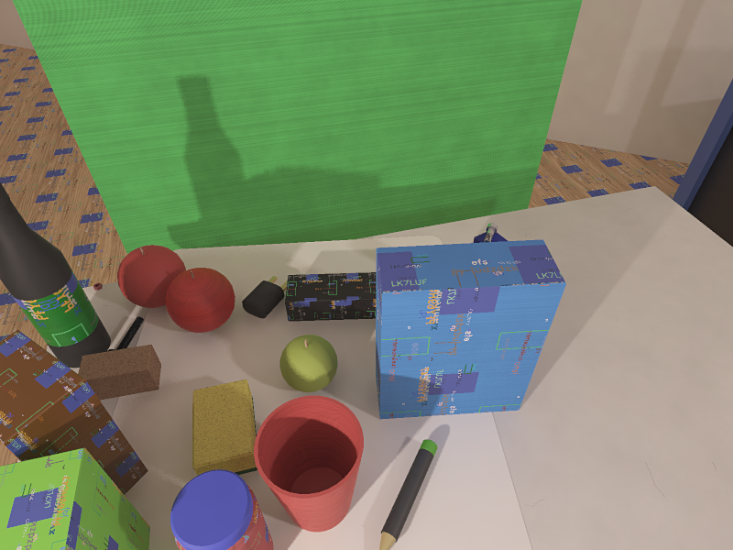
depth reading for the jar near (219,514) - 35 centimetres
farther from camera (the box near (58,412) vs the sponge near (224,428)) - the sponge
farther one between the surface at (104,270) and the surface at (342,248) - the surface at (104,270)
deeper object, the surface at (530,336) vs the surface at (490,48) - the surface at (490,48)
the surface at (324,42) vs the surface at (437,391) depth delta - 38 centimetres
